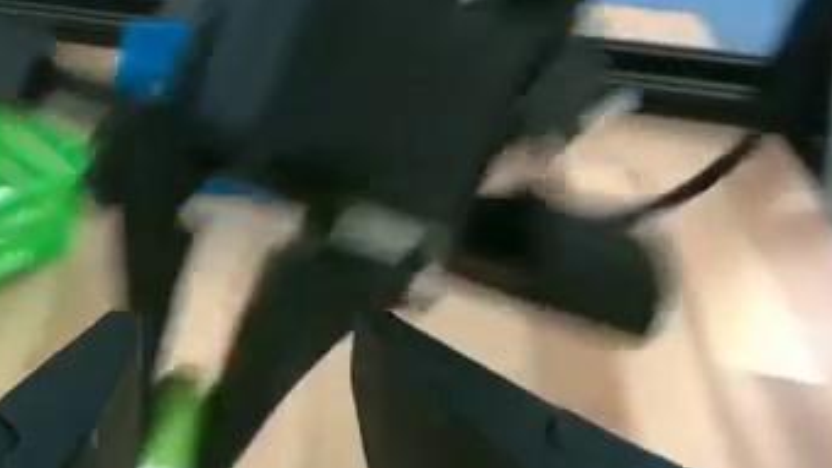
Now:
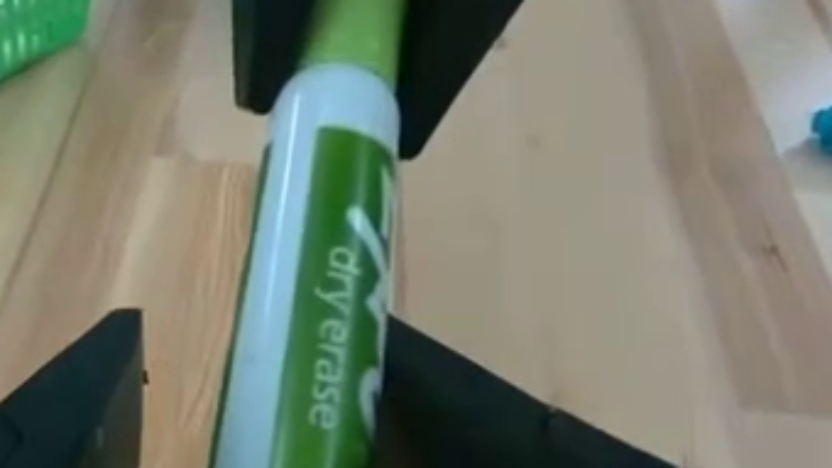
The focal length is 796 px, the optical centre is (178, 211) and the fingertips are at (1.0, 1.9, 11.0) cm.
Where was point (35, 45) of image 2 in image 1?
[23, 264]
